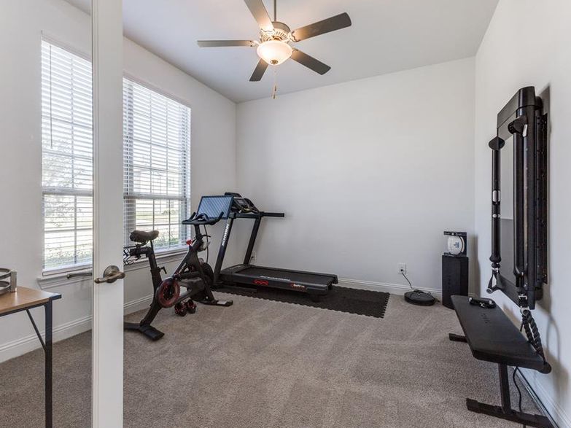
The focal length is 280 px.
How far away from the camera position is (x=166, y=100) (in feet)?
11.8

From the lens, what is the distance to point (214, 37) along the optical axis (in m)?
3.02

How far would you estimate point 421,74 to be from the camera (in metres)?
3.80

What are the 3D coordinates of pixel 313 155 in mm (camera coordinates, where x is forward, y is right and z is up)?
(4431, 432, 924)

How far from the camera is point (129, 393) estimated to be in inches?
68.1

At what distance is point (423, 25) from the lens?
9.59 ft

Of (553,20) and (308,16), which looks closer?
(553,20)

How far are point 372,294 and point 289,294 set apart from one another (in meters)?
1.12

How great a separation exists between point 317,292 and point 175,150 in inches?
105

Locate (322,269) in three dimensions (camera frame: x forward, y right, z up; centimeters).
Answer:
(438, 56, -86)

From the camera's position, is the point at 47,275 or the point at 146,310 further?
the point at 146,310

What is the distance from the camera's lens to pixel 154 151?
3.44 m

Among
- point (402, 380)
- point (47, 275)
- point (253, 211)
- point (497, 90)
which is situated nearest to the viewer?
point (47, 275)

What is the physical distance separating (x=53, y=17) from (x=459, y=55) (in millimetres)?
4064

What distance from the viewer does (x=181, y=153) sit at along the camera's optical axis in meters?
3.85

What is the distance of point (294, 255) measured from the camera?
4.57 meters

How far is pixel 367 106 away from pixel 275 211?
2118 millimetres

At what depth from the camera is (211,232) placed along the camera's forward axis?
4.41 metres

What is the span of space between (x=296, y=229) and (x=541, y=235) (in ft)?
10.3

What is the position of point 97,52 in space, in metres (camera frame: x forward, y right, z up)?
(0.99, -0.70, 0.60)

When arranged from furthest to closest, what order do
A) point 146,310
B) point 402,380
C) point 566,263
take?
point 146,310 > point 402,380 > point 566,263

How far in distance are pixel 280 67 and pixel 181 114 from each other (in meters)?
1.50

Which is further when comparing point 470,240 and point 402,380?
point 470,240
